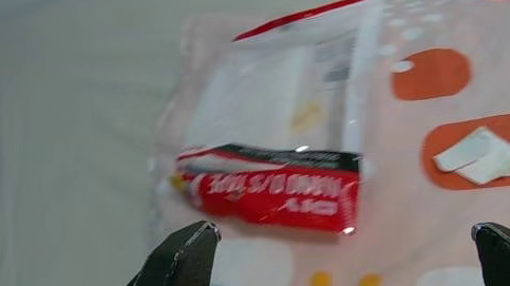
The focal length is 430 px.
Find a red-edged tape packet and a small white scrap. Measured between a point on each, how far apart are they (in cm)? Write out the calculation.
Red-edged tape packet: at (286, 188), depth ≈ 23.7 cm
Small white scrap: at (483, 157), depth ≈ 23.8 cm
Gap across the image ≈ 11.1 cm
Depth gap = 23.8 - 23.7 = 0.1 cm
Straight-line distance = √(gap across the image² + depth gap²) = √(11.1² + 0.1²) = 11.1 cm
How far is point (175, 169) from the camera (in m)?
0.270
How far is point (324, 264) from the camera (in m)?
0.243
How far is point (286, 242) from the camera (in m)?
0.252
